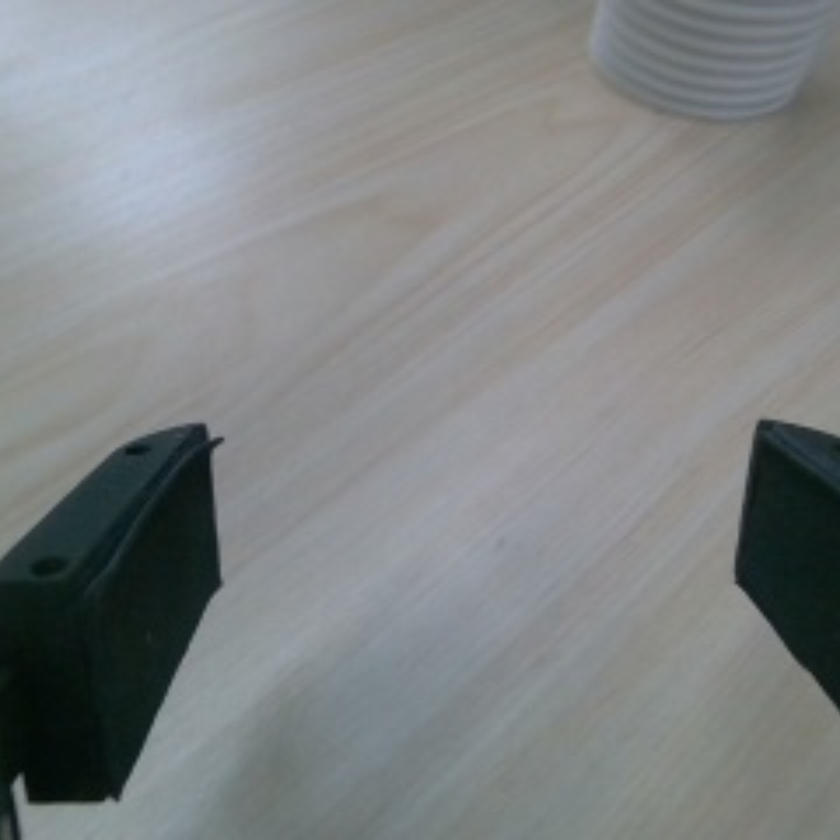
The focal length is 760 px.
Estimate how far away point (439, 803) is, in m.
0.124
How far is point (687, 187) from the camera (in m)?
0.224
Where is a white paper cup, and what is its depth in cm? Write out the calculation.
Position in the image: (708, 61)
Edges: (593, 59), (813, 59)
Size in pixels = 813 - 593 = 220 px
Real size ≈ 6.8 cm
Depth = focal length * real size / size in pixels = 760 * 6.8 / 220 = 23.5 cm
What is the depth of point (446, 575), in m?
0.147
